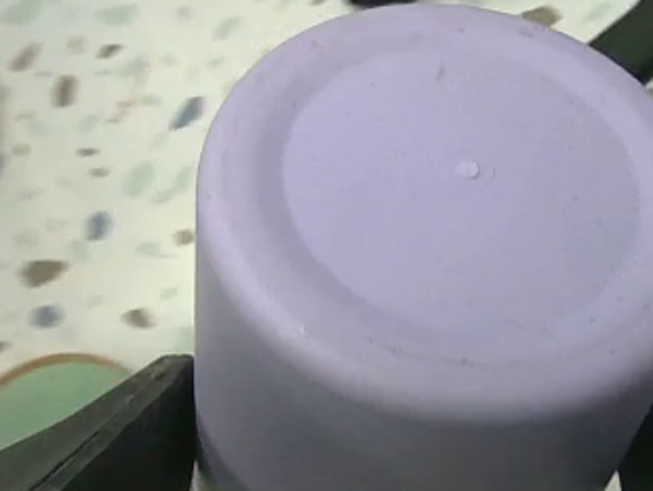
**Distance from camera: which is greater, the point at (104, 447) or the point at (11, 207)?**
point at (11, 207)

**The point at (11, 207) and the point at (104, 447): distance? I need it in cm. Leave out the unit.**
38.5

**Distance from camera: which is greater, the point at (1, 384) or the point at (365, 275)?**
point at (1, 384)

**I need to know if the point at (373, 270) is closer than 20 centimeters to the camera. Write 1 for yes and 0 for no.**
1

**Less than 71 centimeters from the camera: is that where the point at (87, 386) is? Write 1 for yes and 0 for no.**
1

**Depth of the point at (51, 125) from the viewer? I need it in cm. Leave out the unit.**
47.3

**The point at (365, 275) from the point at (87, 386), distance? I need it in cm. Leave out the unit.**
26.7

